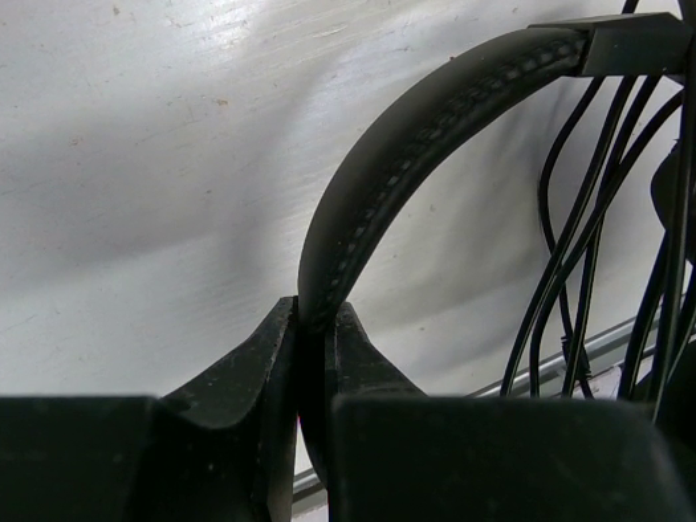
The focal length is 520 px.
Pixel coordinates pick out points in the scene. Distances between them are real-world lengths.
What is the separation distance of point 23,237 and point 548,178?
0.611 ft

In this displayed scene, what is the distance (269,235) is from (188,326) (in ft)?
0.153

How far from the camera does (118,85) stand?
0.440 feet

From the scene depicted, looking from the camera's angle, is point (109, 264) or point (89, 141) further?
point (109, 264)

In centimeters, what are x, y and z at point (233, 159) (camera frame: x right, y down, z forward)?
(-3.5, -3.1, 15.8)

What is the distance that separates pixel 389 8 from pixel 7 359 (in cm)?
16.6

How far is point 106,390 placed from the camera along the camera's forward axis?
0.193 meters

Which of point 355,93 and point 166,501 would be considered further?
point 355,93

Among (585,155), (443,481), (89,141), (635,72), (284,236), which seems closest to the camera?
(443,481)

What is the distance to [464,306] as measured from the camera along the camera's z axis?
9.52 inches

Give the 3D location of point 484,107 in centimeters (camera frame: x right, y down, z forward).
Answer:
(2.8, -3.1, 10.5)

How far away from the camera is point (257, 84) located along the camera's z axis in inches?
5.80

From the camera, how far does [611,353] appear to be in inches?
12.62

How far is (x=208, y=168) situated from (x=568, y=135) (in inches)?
5.31

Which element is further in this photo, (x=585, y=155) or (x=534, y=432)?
(x=585, y=155)

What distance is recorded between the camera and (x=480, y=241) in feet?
0.722

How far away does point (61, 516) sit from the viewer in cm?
3.0

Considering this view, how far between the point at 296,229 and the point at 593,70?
10.5 centimetres

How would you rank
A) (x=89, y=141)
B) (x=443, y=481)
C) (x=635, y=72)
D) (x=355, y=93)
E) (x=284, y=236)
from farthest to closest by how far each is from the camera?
(x=284, y=236) → (x=355, y=93) → (x=89, y=141) → (x=635, y=72) → (x=443, y=481)

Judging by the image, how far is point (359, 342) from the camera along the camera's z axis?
10.8 centimetres

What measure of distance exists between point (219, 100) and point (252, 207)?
38 mm

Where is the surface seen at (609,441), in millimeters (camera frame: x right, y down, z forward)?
(16, 11, 33)

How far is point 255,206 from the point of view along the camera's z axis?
6.71 inches
